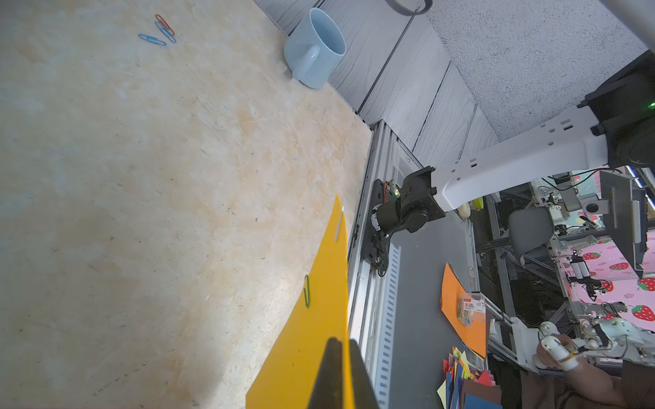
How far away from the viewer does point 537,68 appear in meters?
0.517

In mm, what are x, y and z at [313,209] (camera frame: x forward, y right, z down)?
(393, -38, -12)

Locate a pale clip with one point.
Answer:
(339, 226)

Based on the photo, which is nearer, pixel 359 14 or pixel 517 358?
pixel 359 14

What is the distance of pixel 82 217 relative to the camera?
0.206m

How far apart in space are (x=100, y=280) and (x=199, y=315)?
8.8 centimetres

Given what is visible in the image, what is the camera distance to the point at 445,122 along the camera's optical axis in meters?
0.659

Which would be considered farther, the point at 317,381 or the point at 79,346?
the point at 79,346

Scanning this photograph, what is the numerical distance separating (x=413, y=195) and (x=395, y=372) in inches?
11.75

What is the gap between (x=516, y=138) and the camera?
1.042 ft

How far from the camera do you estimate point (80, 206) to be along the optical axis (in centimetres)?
20.7

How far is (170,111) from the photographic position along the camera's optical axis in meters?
0.282

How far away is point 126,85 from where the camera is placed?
0.258 meters

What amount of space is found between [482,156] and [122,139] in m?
0.454

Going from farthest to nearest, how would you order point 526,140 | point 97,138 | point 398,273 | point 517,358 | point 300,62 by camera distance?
point 517,358
point 398,273
point 300,62
point 526,140
point 97,138

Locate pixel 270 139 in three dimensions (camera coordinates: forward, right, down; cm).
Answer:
(37.2, -10.5, -11.7)

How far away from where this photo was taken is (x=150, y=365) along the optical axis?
0.683ft

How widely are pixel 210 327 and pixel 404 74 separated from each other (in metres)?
0.657

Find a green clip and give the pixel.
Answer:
(306,291)
